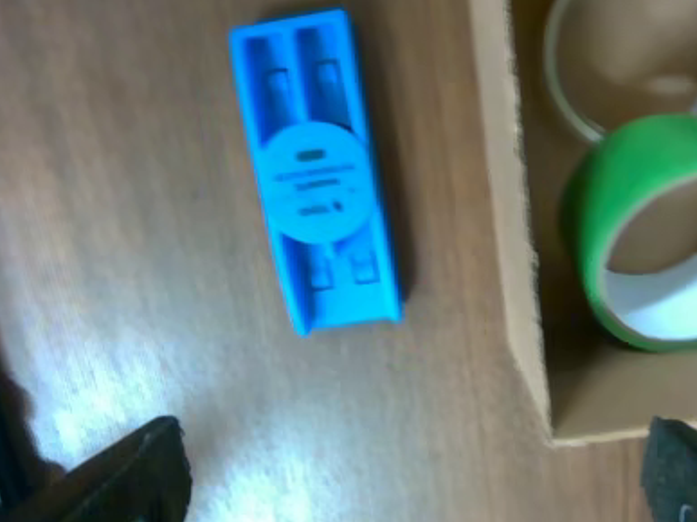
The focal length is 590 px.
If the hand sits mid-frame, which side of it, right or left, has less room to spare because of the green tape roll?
right

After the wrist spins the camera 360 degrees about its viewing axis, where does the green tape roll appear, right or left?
right

